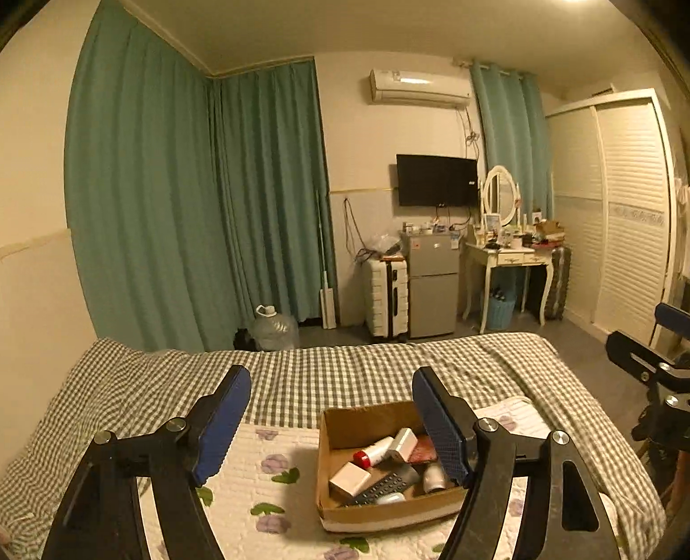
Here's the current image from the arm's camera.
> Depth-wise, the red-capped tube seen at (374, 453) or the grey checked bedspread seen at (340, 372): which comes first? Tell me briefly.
That's the red-capped tube.
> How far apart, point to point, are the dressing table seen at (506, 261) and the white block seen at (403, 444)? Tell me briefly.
Looks like 1.89 m.
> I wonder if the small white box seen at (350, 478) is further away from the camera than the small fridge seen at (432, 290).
No
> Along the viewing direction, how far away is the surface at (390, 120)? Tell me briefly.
Roughly 2.02 m.
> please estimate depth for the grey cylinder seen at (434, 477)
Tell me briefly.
The grey cylinder seen at (434, 477) sits about 0.32 m away.
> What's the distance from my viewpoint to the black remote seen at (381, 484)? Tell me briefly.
Its depth is about 0.34 m.
